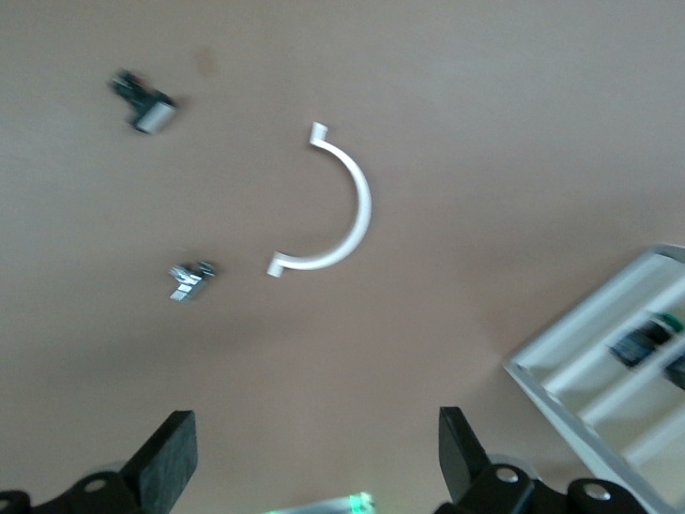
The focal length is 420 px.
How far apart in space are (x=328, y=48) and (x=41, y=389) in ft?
1.894

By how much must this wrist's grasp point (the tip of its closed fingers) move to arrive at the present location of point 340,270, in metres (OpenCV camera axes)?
(0.004, -0.051, 0.389)

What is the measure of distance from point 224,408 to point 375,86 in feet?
1.564

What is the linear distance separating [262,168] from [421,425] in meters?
0.437

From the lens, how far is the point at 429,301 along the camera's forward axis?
0.576 metres

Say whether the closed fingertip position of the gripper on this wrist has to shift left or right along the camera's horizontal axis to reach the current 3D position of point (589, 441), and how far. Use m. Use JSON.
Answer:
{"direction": "right", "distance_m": 0.261}

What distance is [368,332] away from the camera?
0.579 metres

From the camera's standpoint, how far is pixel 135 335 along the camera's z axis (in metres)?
0.547

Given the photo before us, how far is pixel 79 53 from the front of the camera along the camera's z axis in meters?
0.461

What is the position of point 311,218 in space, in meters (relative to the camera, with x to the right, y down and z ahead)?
(-0.043, -0.055, 0.532)

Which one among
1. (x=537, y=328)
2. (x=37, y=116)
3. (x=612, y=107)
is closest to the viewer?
(x=37, y=116)

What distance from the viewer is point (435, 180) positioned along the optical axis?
535 mm

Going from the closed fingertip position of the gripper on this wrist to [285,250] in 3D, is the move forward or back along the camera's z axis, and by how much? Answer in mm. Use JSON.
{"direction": "forward", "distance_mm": 375}

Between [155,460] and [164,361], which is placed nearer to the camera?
[155,460]

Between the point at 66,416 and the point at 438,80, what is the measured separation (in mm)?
662

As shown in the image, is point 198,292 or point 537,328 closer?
point 198,292

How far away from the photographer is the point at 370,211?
1.764 feet

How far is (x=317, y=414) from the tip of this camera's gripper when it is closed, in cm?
46.9

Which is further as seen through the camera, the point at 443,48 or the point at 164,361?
the point at 164,361

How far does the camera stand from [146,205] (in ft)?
1.668

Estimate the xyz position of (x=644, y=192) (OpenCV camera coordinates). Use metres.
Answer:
(0.411, -0.096, 0.565)

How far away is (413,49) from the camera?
1.621 feet

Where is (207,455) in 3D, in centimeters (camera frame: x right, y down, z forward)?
(-20.3, 28.3, 60.2)

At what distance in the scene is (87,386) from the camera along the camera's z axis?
0.558 m

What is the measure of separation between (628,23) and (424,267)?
39.2 centimetres

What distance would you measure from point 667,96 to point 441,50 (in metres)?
0.309

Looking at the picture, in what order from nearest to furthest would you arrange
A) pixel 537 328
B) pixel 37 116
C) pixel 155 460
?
pixel 155 460 → pixel 37 116 → pixel 537 328
